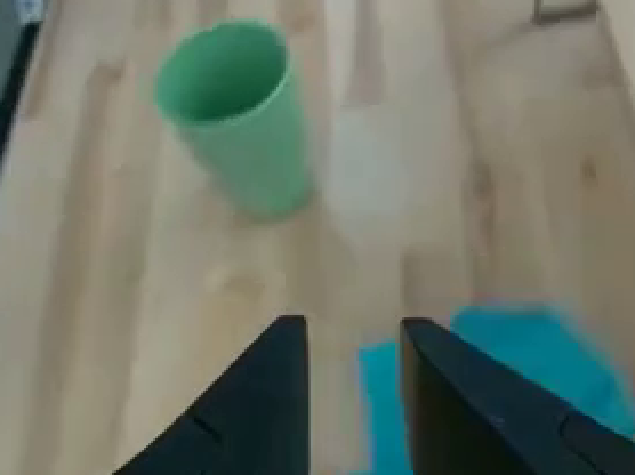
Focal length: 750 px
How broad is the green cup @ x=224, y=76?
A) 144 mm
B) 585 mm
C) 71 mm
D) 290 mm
C) 71 mm
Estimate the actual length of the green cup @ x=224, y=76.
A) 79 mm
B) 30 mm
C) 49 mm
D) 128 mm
D) 128 mm
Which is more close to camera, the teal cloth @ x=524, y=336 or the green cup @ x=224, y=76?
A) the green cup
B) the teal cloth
B) the teal cloth
